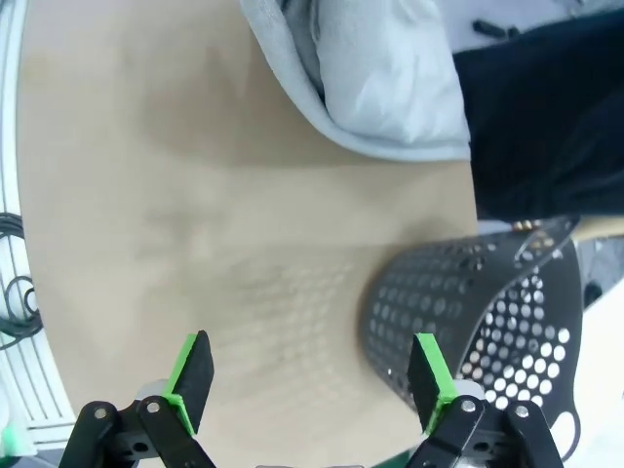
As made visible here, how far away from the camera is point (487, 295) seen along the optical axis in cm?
24.1

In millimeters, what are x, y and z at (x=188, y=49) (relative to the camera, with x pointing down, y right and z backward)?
(-216, -138, -336)

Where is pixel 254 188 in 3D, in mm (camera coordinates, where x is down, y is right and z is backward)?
(-59, -62, -376)

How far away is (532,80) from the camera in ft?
1.31

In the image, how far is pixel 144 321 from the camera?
13.34 inches

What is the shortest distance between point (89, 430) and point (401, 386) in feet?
1.01

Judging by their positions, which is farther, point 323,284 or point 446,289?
point 323,284

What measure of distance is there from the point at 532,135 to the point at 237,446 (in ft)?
1.89

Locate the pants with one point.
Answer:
(381, 78)

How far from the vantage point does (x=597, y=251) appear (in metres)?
2.25

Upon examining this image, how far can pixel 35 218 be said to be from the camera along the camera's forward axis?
0.941 ft

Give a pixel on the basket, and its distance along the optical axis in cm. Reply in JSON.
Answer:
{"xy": [469, 313], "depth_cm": 24.9}

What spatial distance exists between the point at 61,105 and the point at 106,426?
35.5 cm

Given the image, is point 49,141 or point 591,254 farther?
point 591,254

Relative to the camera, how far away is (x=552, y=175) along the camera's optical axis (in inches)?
16.62

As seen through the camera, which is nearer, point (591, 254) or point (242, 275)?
point (242, 275)

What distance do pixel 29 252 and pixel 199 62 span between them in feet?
0.91

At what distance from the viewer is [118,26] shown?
30.2 centimetres

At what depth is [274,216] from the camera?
0.39 metres
